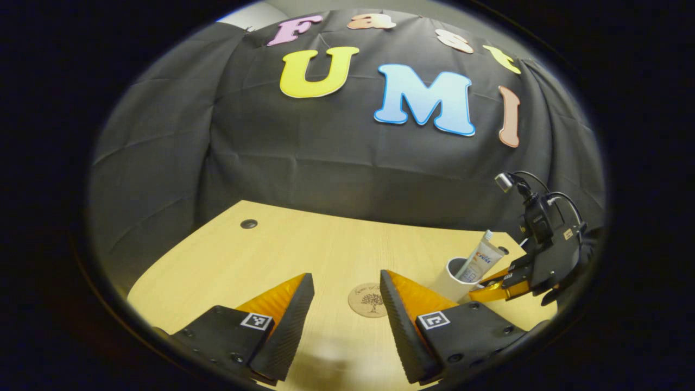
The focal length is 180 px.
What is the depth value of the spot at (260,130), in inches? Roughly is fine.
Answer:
~26 in
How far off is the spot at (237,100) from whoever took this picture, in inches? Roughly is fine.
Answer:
~23 in
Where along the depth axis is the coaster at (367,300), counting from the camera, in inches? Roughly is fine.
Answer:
~11 in
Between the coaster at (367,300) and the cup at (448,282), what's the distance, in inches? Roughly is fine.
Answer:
~7 in
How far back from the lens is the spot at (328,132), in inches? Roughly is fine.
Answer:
~25 in
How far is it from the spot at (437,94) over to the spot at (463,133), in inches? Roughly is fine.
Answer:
~8 in
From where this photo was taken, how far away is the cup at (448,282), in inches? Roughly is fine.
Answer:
~10 in
